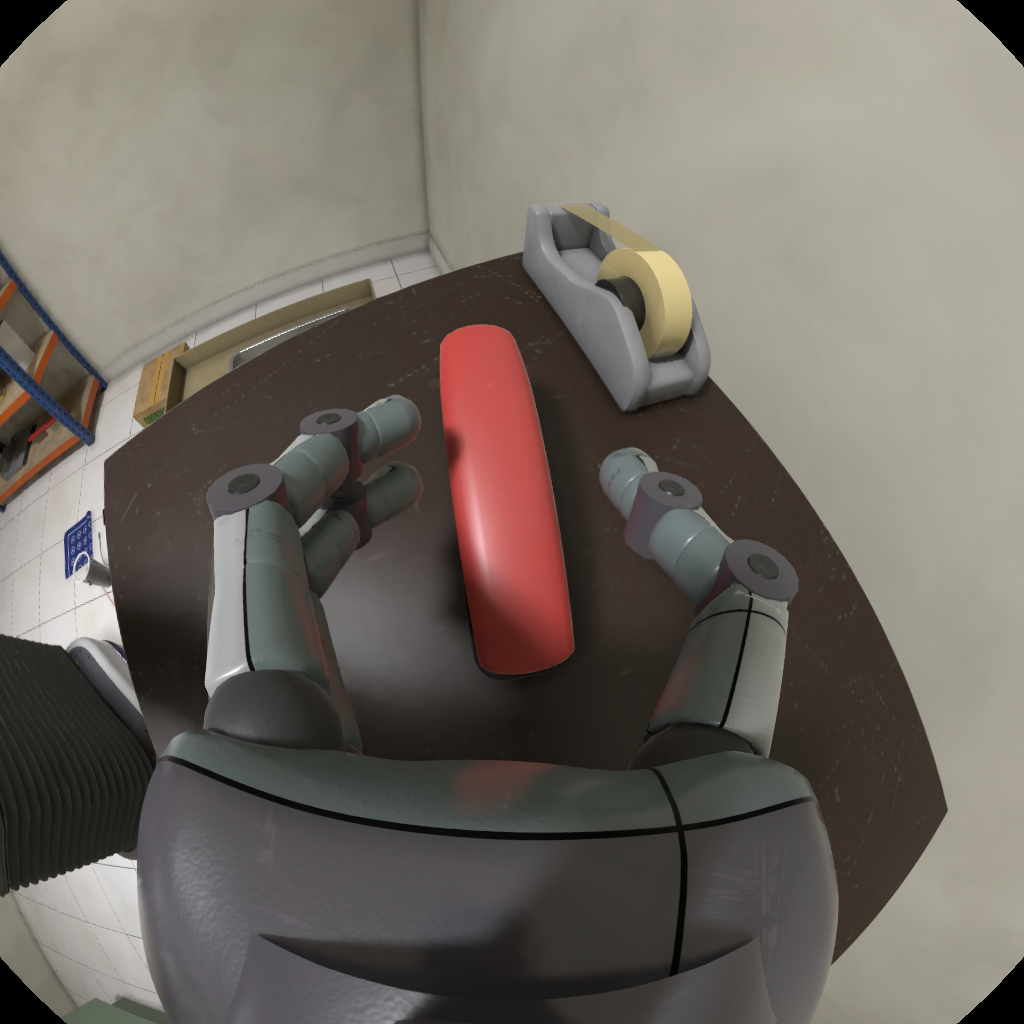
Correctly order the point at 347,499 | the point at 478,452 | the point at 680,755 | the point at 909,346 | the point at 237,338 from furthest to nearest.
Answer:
the point at 237,338, the point at 909,346, the point at 478,452, the point at 347,499, the point at 680,755

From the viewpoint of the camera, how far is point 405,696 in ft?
0.52

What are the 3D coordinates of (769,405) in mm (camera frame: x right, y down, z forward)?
(248, -103, 331)

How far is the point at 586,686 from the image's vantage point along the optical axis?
6.47 inches

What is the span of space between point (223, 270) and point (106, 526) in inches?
61.99

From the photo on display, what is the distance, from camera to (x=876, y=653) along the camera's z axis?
172mm

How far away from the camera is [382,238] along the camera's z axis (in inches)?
52.43

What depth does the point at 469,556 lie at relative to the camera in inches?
5.25

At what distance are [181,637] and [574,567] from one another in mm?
204

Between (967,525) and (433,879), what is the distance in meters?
0.36

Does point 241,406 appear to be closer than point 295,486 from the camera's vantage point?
No

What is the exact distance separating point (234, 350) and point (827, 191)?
1.15m

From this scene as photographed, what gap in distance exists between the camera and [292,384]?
0.21 metres

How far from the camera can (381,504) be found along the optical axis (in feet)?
0.39

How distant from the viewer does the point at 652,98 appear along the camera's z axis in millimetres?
254

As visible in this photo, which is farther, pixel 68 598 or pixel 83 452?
pixel 83 452

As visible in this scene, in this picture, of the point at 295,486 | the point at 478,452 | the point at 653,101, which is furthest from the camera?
the point at 653,101

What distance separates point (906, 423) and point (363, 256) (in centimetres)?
176.6

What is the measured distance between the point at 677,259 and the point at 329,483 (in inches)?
17.51

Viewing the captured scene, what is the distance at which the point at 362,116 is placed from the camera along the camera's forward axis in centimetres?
82.8

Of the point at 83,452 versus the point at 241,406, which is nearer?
the point at 241,406

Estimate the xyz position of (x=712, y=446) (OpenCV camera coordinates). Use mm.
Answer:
(116, -38, 216)

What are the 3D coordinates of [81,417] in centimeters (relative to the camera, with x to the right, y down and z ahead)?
(-175.9, -38.6, 96.8)
